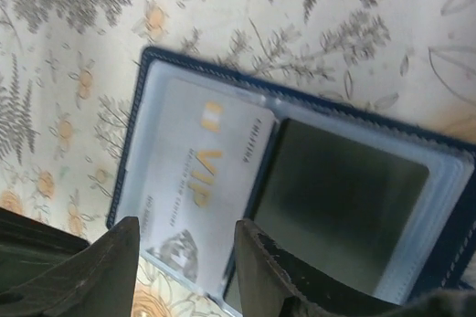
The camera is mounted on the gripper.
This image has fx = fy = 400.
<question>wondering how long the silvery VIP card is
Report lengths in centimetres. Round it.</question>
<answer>about 9 cm</answer>
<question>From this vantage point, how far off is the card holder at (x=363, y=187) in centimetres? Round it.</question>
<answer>about 14 cm</answer>
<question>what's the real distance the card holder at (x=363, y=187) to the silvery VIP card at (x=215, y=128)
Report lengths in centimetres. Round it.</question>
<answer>about 6 cm</answer>
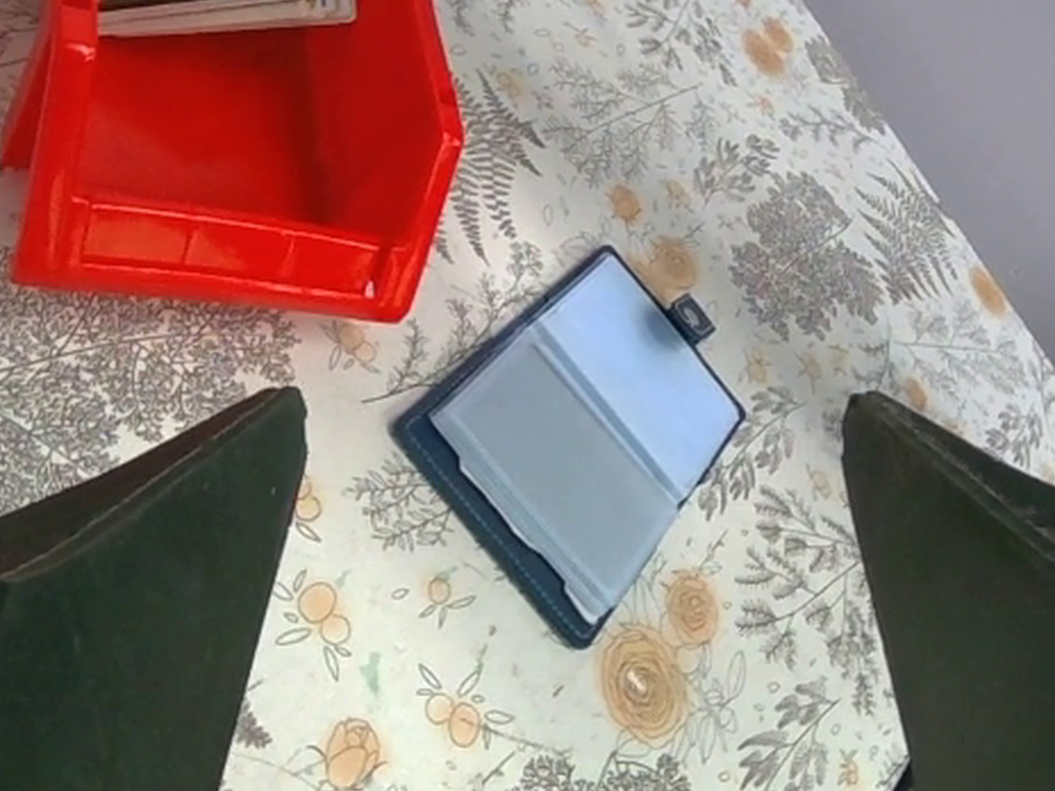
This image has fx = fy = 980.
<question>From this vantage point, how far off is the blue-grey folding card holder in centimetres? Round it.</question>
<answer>about 37 cm</answer>
